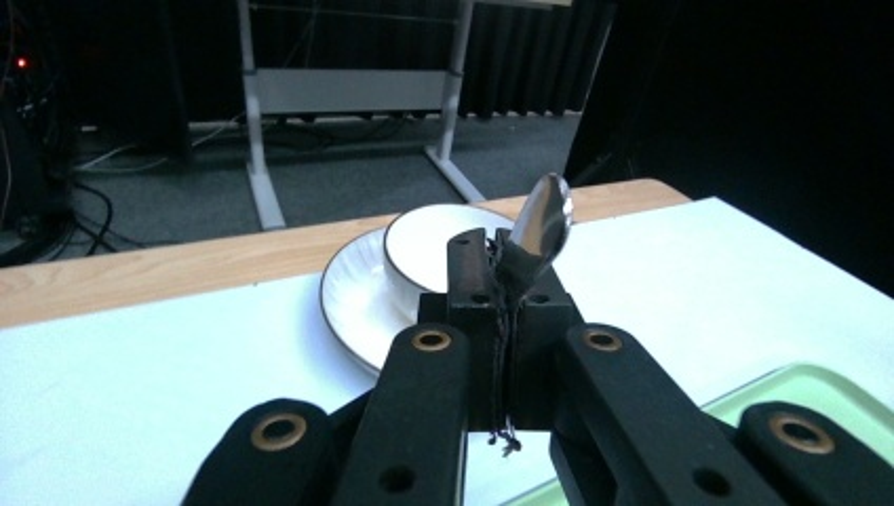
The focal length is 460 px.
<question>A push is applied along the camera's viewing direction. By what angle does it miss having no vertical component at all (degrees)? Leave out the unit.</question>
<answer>35</answer>
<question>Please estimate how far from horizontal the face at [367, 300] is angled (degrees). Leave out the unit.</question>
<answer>13</answer>
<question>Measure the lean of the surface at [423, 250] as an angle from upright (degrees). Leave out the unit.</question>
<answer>36</answer>
